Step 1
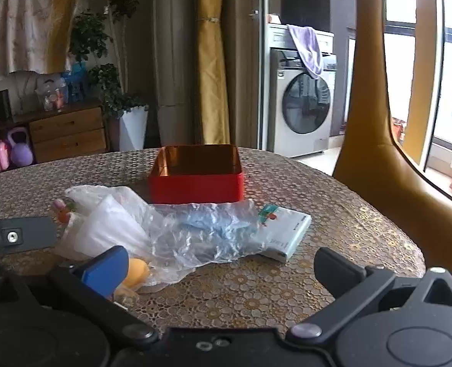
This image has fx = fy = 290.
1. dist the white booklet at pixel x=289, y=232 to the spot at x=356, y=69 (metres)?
0.65 m
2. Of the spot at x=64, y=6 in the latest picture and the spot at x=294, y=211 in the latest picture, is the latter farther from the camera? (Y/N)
N
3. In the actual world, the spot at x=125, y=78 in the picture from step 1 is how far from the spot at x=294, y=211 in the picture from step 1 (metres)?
1.74 m
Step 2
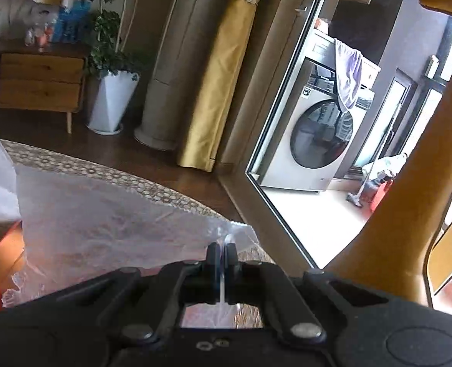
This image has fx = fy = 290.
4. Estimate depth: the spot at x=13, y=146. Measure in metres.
0.45 m
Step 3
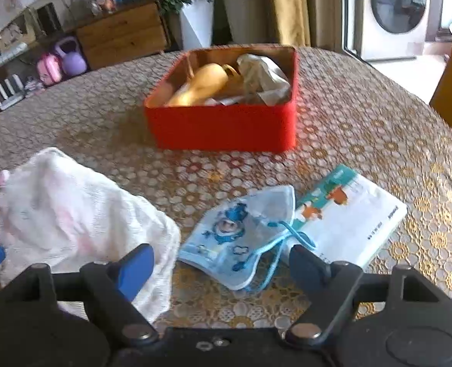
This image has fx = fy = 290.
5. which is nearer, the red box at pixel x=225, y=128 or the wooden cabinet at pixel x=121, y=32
the red box
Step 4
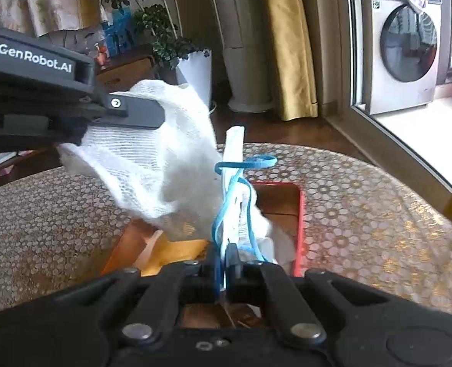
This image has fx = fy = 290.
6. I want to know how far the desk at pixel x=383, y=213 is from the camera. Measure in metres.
0.32 m
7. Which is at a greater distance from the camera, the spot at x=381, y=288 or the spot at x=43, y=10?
the spot at x=43, y=10
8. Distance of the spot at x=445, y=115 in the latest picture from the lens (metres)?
1.39 m
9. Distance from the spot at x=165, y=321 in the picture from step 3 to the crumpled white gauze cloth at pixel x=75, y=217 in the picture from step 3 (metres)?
0.12 m
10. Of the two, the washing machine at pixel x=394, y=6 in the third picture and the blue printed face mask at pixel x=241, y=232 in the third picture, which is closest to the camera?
the blue printed face mask
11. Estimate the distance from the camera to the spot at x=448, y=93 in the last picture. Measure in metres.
1.53 m
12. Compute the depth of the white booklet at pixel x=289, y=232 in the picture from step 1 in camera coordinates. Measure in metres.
0.43 m
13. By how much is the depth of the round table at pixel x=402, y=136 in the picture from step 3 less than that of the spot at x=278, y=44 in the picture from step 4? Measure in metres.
0.89 m
